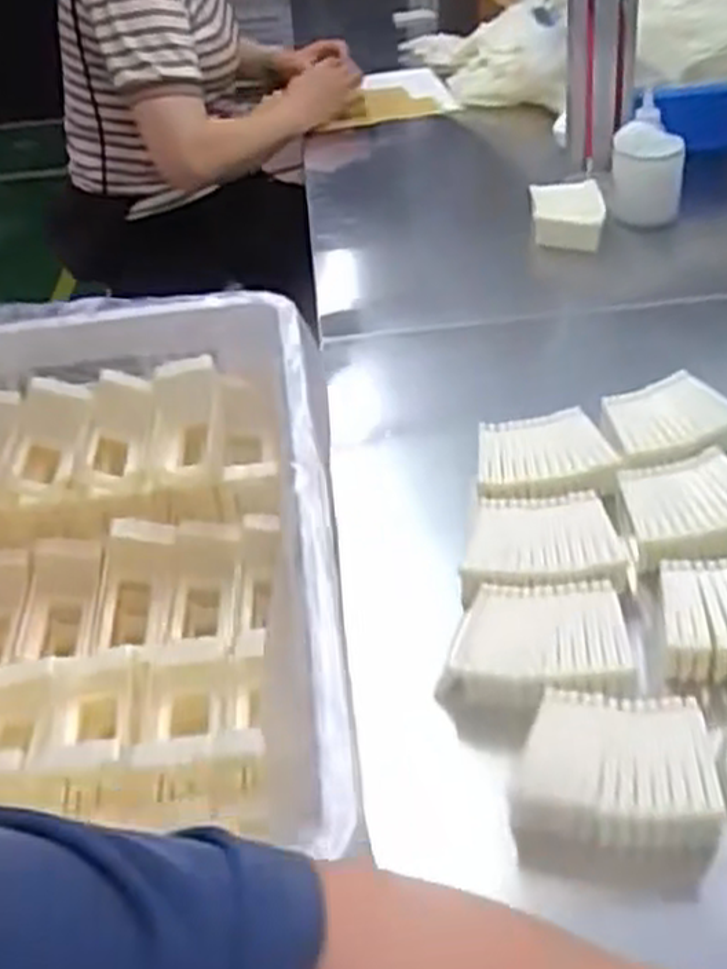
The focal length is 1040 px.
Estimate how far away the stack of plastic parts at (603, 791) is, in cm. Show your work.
Endpoints: (507, 795), (722, 794)
True size: about 12.7 cm
Size in pixels = sqrt((722 - 507)^2 + (795 - 794)^2) = 215 px
Depth = focal length * true size / size in pixels = 1040 * 12.7 / 215 = 61.4 cm
